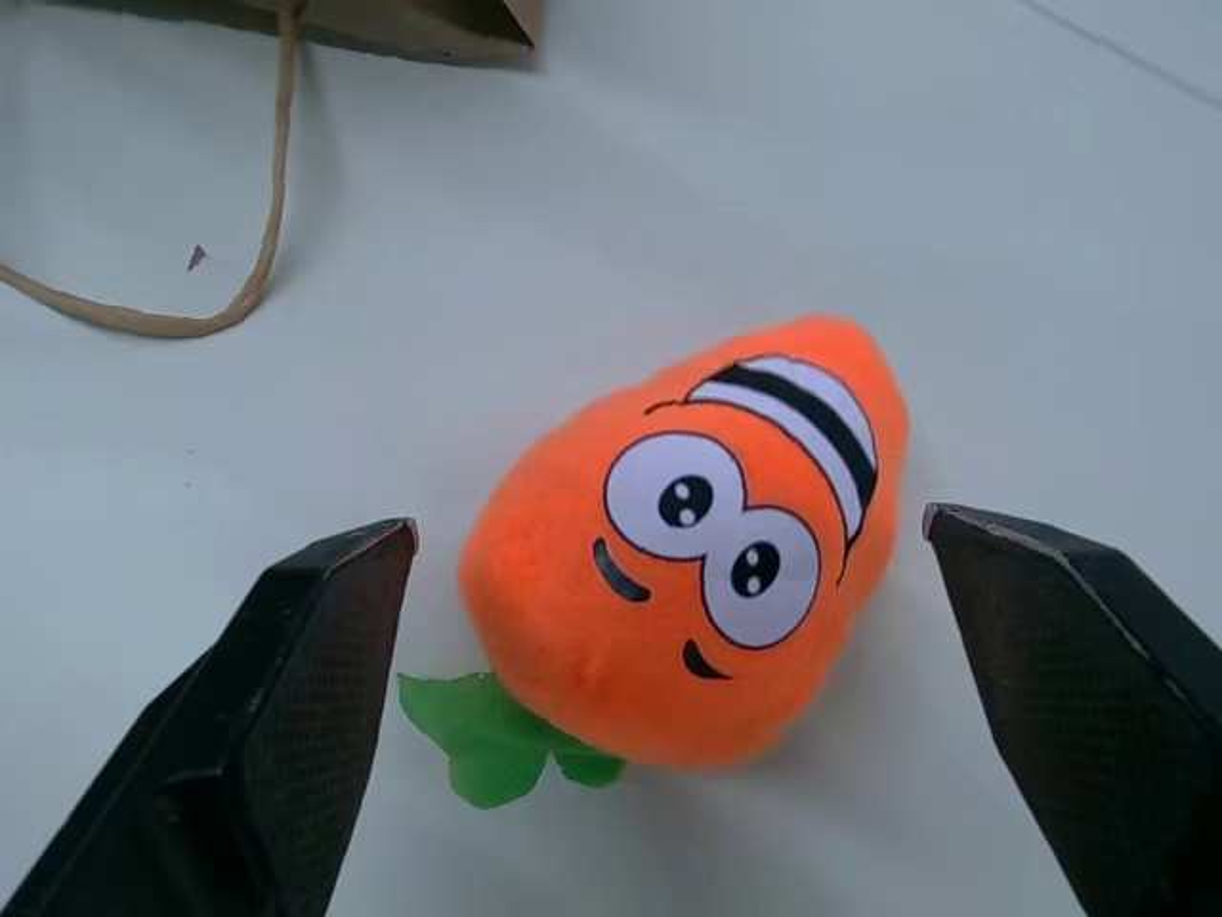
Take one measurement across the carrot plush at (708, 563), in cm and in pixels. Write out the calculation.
Real size ~ 9.9 cm
Opposite edges: (404, 704), (898, 476)
Size in pixels = sqrt((898 - 404)**2 + (704 - 476)**2) = 544 px
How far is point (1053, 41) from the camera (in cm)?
23.2
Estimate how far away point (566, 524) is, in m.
0.119
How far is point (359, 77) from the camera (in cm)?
19.8
